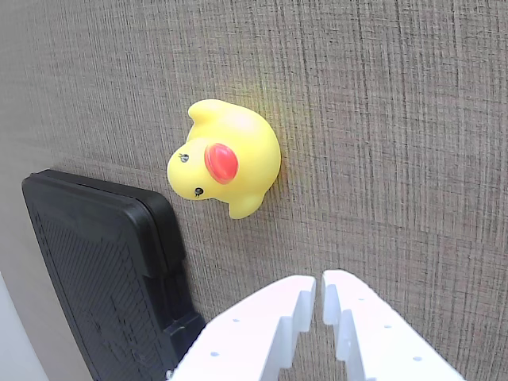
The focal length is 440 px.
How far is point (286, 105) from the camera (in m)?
0.14
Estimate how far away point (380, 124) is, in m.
0.12
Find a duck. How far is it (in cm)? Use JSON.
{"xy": [226, 162], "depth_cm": 13.2}
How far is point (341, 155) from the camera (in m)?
0.14
